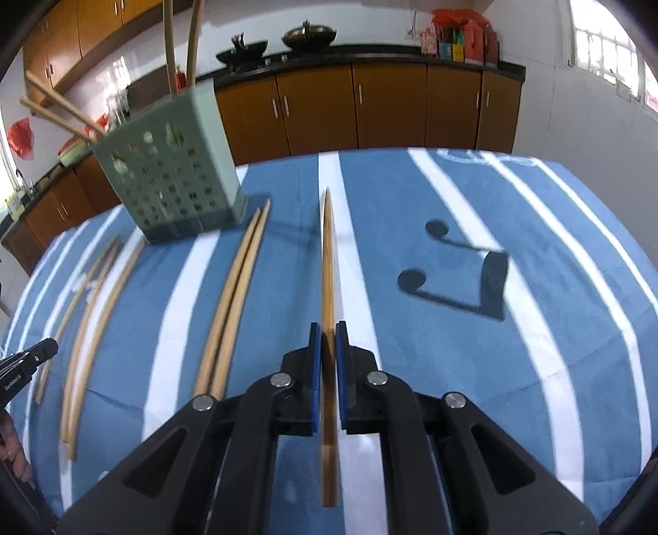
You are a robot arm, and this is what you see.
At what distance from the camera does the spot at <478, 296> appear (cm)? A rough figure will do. ~16cm.
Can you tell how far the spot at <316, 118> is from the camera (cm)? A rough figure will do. ~114cm.
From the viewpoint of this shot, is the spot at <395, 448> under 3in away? Yep.
